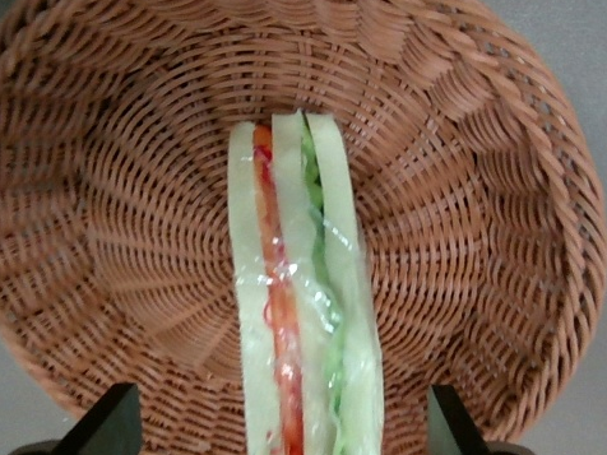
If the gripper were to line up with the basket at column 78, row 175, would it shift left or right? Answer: Left
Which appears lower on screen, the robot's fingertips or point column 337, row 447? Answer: Point column 337, row 447
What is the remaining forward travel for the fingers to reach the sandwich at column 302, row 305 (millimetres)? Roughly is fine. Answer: 22mm
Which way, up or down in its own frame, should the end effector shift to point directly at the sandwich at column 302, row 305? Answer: Up
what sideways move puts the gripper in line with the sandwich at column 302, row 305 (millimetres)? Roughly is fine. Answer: 4mm to the right
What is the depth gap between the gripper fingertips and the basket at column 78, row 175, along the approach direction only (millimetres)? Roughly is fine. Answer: 109mm
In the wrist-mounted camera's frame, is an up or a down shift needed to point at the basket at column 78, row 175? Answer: Up
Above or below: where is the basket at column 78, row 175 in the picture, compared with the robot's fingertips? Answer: Above
